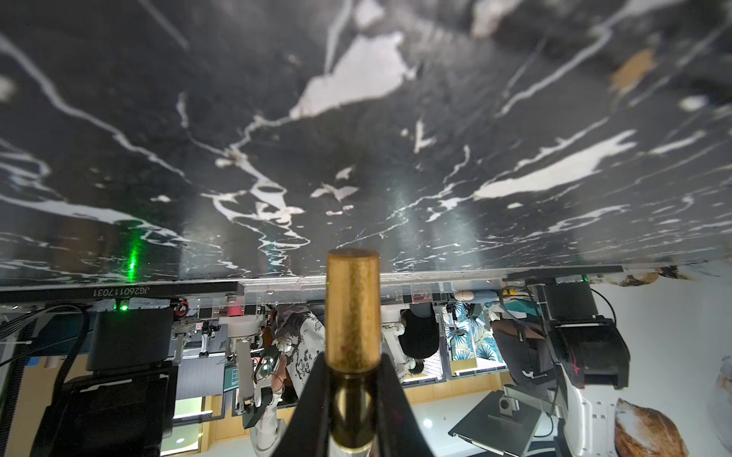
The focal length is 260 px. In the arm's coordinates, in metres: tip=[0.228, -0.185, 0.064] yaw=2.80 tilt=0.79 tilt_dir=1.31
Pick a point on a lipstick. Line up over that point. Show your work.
Lipstick: pixel (353, 309)
Where the gripper would land: (347, 222)
Gap right in the picture ~ 0.000 m
Gap up in the picture ~ 0.028 m (as if seen from straight overhead; perspective puts the point's pixel below the landing spot)
Picture right, in the arm's axes = (cos(yaw), sin(yaw)) = (cos(2.80), sin(2.80)) = (-0.942, 0.335)
Picture up, in the arm's axes = (-sin(yaw), cos(yaw)) = (-0.335, -0.942)
Move = gap right * picture right + gap up * picture up = 0.000 * (-0.942, 0.335) + 0.028 * (-0.335, -0.942) = (-0.009, -0.026) m
Target = tip + move = (0.228, -0.185) + (-0.009, -0.026) = (0.219, -0.211) m
Distance to move = sqrt((-0.009)**2 + (-0.026)**2) = 0.028 m
Already lined up (within 0.02 m)? 0.028 >= 0.02, so no
